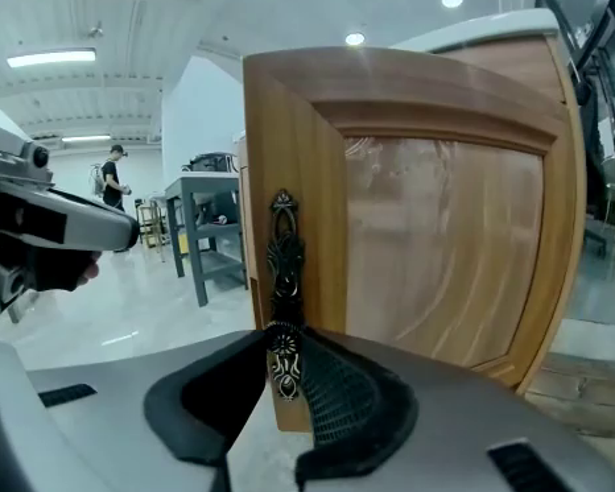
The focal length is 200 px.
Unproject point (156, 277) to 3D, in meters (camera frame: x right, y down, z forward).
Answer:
(-1.347, 0.311, 1.501)

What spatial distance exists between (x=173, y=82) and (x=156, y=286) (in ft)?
10.240

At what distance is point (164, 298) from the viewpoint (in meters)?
1.141

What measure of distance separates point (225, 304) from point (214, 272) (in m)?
0.201

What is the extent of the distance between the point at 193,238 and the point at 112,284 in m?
1.228

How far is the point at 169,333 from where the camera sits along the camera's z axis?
0.817 metres

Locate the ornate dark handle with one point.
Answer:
(283, 280)

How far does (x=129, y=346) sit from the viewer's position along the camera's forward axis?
685mm

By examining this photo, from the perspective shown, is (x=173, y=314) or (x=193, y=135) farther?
(x=193, y=135)

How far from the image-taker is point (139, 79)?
1887mm

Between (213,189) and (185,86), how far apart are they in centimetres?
311.8

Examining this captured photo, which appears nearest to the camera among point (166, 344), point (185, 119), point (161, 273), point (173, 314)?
point (166, 344)

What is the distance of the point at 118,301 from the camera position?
1.045 m

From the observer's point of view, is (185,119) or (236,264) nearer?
(236,264)

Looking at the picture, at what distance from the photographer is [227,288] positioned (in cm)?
130.6

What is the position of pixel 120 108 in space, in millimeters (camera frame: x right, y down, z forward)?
(-3739, -2744, 2451)

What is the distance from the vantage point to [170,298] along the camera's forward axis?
114.6 centimetres

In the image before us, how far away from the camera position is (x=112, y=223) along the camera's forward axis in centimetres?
9.6
